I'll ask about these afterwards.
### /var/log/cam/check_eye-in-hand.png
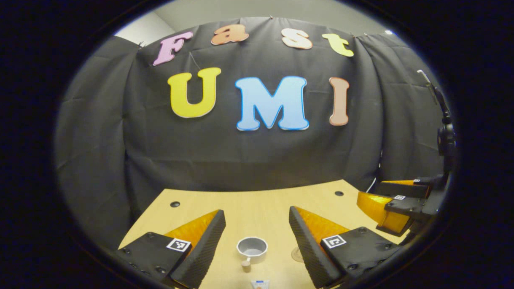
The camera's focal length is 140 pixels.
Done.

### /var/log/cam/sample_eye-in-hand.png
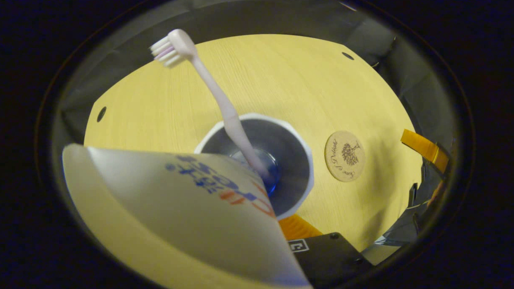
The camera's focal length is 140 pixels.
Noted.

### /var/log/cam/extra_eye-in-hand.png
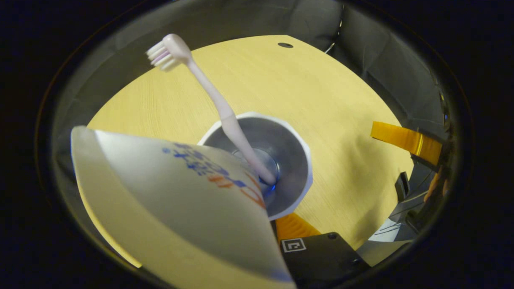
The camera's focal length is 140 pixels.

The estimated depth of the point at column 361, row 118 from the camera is 23.9 centimeters.
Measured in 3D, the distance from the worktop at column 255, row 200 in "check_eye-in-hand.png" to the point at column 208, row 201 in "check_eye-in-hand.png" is 21.9 centimeters.
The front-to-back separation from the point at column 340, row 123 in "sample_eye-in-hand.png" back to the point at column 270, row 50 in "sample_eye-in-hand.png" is 5.6 centimeters.
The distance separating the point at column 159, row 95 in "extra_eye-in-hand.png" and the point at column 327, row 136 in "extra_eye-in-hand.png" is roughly 39.2 centimeters.
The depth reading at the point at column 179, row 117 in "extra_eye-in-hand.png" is 22.3 centimeters.
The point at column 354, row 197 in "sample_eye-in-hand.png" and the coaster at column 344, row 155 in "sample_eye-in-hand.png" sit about 9.4 centimeters from each other.
